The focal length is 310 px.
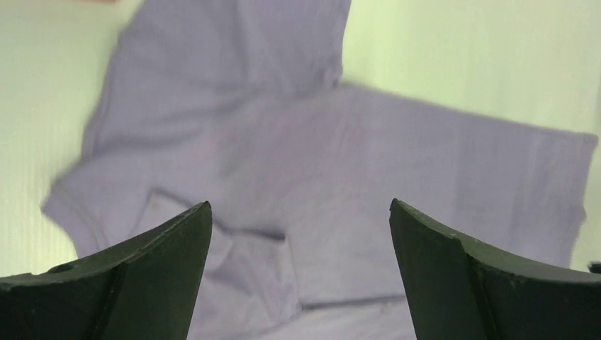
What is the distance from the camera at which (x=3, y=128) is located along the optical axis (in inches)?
10.17

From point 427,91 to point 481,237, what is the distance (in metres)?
0.216

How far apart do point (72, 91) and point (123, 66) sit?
0.157 ft

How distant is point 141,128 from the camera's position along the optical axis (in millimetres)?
287

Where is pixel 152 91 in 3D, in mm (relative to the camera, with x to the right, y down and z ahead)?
(-143, -75, 286)

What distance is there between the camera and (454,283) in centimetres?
8.7

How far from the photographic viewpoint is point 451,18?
1.187ft

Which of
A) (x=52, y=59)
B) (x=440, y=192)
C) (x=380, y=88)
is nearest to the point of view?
(x=52, y=59)

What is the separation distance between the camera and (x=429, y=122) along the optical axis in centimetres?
37.1

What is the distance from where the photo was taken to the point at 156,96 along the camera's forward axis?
287mm

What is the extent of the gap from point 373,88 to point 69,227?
33.5cm

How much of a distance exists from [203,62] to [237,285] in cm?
23.3

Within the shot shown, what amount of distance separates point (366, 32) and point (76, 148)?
0.310m

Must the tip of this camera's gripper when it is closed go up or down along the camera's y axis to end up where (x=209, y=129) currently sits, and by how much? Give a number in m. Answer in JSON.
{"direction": "up", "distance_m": 0.059}

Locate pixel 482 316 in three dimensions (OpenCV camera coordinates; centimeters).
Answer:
(4.3, 3.5, 7.3)

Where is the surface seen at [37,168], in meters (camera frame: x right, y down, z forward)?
(-0.236, -0.002, 0.268)

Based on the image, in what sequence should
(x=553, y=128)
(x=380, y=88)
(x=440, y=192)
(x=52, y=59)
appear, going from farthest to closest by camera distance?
(x=553, y=128)
(x=440, y=192)
(x=380, y=88)
(x=52, y=59)

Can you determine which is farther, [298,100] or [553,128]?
[553,128]

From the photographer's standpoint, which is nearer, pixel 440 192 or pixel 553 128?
pixel 440 192

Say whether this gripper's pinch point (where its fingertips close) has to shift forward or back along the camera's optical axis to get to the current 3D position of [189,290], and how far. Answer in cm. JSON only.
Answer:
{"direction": "back", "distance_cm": 3.1}

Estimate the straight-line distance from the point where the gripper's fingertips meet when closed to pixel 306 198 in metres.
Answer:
0.191

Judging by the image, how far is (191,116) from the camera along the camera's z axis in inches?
11.71

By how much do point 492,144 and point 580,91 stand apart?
0.168 metres

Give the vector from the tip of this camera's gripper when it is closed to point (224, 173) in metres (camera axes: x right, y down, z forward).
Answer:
(-0.081, -0.016, 0.163)

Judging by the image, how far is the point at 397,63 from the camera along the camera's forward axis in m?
0.350

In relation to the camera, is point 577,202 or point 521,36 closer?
point 521,36

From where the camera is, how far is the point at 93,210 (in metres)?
0.283
